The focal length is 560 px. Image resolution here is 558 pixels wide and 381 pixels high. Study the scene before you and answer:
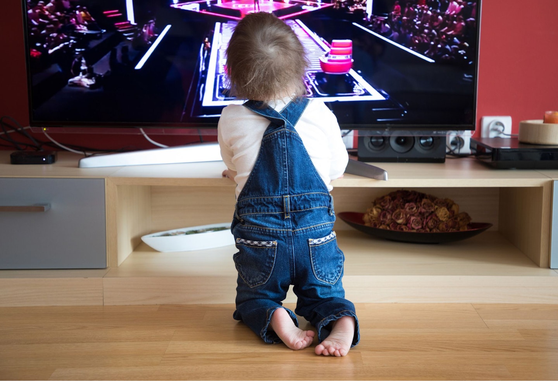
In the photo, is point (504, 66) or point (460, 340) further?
point (504, 66)

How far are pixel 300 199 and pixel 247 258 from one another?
0.19 m

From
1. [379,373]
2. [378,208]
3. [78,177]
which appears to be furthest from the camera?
[378,208]

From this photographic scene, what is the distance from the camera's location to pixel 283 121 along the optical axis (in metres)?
1.29

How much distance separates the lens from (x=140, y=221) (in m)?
1.93

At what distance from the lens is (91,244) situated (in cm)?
163

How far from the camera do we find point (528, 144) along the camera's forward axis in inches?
69.7

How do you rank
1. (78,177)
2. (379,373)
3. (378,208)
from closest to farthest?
(379,373) < (78,177) < (378,208)

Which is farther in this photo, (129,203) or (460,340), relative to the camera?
(129,203)

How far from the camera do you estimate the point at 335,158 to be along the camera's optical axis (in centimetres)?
141

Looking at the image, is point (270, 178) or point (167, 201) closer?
point (270, 178)

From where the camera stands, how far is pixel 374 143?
186 cm

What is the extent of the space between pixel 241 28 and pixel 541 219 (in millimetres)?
1020

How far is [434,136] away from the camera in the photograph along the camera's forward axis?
182 centimetres

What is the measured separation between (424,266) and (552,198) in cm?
41

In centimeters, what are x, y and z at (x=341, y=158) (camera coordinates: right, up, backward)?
(16, 8, -142)

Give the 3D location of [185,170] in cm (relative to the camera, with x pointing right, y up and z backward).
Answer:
(-29, 6, -171)

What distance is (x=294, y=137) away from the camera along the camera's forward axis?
4.28 ft

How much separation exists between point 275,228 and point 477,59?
0.89 m

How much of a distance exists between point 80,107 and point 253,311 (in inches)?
35.8

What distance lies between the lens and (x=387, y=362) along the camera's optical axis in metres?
1.26

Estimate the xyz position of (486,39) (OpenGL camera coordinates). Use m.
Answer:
(0.75, 0.54, -2.00)

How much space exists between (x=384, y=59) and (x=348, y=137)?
0.35m
